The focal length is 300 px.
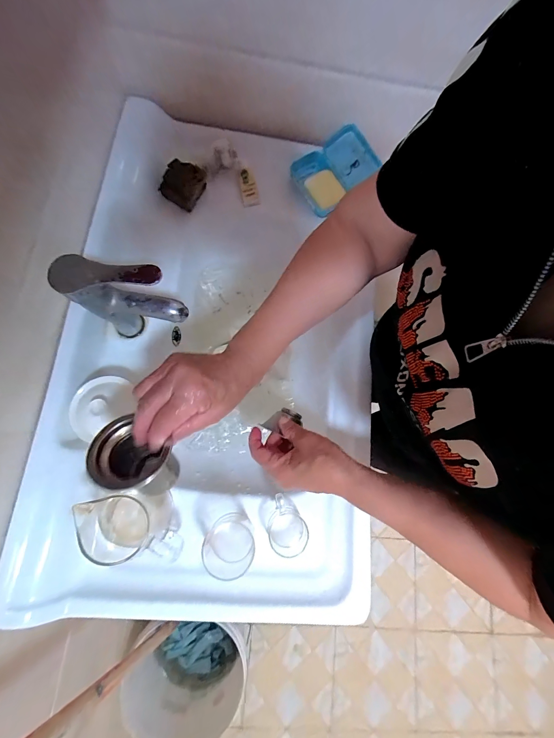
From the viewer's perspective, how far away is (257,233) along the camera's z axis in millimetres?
585

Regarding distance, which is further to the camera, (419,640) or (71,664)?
(419,640)

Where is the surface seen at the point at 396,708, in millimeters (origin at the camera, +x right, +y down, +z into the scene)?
(438, 1238, 1049)

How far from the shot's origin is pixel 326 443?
1.071 ft

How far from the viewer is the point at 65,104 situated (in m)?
0.581

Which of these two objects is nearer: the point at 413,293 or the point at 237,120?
the point at 413,293

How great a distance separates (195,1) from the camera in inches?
20.13

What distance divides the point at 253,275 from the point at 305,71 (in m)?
0.326

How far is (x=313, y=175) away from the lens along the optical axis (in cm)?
57.3

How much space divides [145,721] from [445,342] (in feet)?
3.889

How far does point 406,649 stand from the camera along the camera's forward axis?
109.9 centimetres

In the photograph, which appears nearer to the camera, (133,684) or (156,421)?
(156,421)

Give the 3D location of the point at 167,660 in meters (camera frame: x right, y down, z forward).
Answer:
(-0.335, 0.901, 0.924)

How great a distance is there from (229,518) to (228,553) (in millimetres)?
46

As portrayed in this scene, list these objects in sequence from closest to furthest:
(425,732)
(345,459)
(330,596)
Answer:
1. (345,459)
2. (330,596)
3. (425,732)

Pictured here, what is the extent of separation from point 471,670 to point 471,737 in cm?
22.3

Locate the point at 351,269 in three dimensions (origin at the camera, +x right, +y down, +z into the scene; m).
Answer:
(0.087, -0.113, 0.342)

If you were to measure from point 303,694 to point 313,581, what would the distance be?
1.101 meters

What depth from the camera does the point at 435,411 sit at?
25.8 cm

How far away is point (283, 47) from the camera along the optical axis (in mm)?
432

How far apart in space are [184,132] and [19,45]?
23.5 cm

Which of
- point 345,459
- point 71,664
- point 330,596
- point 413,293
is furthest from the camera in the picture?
point 71,664

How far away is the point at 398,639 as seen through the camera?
1111 millimetres
